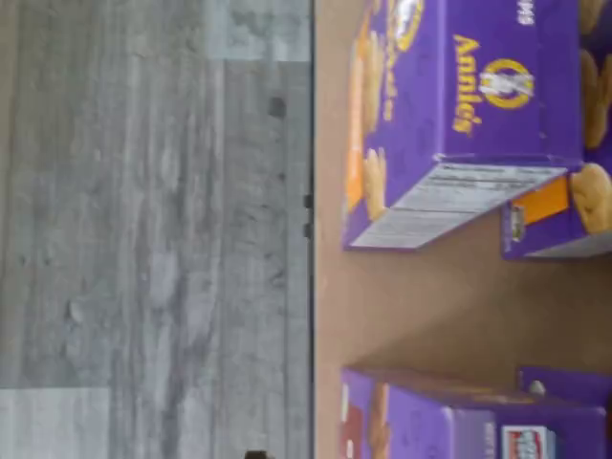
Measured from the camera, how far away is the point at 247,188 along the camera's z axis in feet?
1.440

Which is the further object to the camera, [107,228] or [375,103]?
[107,228]

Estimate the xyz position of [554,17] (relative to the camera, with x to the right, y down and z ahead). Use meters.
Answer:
(0.075, -0.070, 0.183)

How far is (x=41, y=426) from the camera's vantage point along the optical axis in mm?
397

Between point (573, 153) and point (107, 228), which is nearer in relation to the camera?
point (573, 153)

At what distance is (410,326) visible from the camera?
14.28 inches

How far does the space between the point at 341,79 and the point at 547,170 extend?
0.744 ft

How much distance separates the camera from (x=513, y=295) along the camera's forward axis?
14.55 inches

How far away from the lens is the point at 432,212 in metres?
0.247

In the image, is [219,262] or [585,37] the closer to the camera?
[585,37]

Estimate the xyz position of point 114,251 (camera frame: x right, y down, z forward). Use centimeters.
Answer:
(-14.5, 0.8, 42.1)

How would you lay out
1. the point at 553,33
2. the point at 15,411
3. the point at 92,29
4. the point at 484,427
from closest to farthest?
the point at 484,427, the point at 553,33, the point at 15,411, the point at 92,29

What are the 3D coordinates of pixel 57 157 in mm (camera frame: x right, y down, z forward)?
(-189, -61, 428)

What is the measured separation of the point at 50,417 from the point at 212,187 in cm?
19.5

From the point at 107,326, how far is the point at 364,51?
10.22 inches

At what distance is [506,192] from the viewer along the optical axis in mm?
211

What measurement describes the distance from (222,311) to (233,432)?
8.6 cm

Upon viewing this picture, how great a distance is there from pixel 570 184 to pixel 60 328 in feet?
1.118

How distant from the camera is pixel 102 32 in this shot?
44.7 cm

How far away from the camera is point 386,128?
0.240 m

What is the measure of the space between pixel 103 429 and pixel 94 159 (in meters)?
0.194

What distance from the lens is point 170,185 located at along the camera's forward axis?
0.433m

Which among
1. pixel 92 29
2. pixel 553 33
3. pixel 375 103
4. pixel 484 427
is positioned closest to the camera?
pixel 484 427
